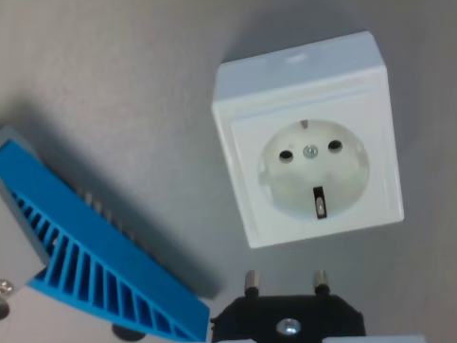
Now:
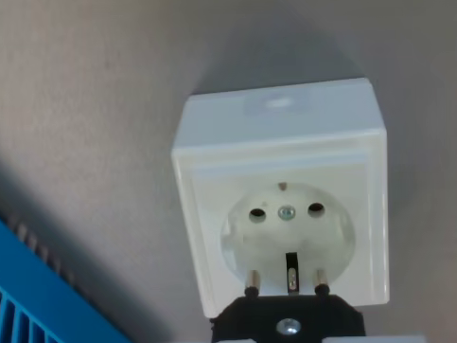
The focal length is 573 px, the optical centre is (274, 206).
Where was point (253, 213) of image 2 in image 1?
[282, 156]
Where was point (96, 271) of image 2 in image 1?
[152, 228]
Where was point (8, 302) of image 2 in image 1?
[85, 254]
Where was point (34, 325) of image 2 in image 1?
[107, 273]
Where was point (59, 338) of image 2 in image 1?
[129, 283]
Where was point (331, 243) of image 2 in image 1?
[350, 173]
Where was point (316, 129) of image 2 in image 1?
[328, 73]
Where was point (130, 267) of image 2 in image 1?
[181, 222]
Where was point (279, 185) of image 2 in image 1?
[301, 123]
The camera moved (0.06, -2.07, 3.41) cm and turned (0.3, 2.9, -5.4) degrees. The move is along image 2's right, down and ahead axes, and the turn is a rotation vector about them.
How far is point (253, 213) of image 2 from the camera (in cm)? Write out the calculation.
In image 1: (282, 156)
Lens distortion: small
Without the rotation = (282, 156) rotated by (-0.3, -2.9, 5.4) degrees = (258, 159)
Shift in y = 159 - 213 = -54 px
Pixels from centre = 159 - 206 = -47 px
Depth = (focal length * move down - pixels from centre * move ahead) / shift = (573 * (-2.07) - (-47) * 3.41) / (-54) = (-1186.11 - (-160.27)) / (-54) = -1025.84 / (-54) = 19.0 cm
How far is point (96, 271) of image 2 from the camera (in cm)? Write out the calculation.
In image 1: (152, 228)
Lens distortion: small
Without the rotation = (152, 228) rotated by (-0.3, -2.9, 5.4) degrees = (120, 218)
Shift in y = 218 - 271 = -53 px
Pixels from centre = 218 - 206 = 12 px
Depth = (focal length * move down - pixels from centre * move ahead) / shift = (573 * (-2.07) - 12 * 3.41) / (-53) = (-1186.11 - 40.92) / (-53) = -1227.03 / (-53) = 23.2 cm
